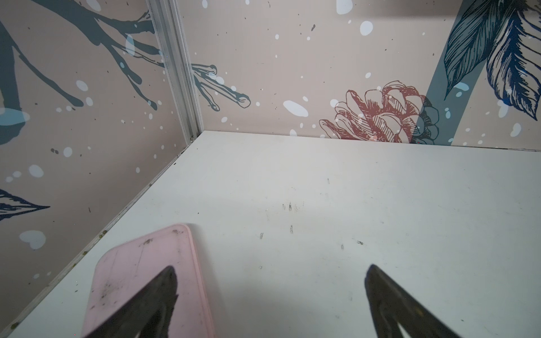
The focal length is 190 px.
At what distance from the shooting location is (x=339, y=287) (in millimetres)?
192

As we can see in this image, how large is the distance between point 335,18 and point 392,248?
38.8 cm

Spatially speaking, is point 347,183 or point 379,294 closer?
point 379,294

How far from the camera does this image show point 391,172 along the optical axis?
339 millimetres

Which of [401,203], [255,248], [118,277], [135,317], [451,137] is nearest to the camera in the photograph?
[135,317]

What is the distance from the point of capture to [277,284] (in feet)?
0.64

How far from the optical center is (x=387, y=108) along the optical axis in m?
0.43

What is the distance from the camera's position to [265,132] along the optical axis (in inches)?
20.08

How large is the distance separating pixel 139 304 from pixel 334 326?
0.17 m

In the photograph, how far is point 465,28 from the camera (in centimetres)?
34.8

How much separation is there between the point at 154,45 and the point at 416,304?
0.51 meters

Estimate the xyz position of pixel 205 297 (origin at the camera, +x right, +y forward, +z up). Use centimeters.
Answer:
(-5.5, 16.4, -10.7)

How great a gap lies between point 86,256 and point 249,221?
194 mm

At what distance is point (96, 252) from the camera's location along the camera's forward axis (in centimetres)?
22.6

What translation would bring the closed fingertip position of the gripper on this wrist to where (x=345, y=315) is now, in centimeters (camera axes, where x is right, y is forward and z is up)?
(7.0, 7.8, -7.9)

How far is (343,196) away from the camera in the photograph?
0.29 meters

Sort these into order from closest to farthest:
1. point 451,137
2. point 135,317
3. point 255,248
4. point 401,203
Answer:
point 135,317, point 255,248, point 401,203, point 451,137

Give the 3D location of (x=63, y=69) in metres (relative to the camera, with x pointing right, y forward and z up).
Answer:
(-0.267, 0.245, 0.116)

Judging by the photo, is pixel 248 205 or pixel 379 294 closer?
pixel 379 294

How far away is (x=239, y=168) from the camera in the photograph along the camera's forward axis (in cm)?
35.6

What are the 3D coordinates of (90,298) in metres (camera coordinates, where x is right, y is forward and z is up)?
(-0.151, 0.160, -0.105)

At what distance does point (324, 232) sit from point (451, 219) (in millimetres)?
176

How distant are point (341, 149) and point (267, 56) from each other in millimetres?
251

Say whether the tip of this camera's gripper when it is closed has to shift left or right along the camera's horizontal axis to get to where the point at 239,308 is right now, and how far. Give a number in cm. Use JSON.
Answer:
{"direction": "left", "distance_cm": 2.9}

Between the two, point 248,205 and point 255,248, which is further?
point 248,205

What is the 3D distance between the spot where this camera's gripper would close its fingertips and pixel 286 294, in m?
0.12

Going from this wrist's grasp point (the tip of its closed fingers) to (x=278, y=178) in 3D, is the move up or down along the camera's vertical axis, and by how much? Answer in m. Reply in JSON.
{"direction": "up", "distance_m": 0.029}
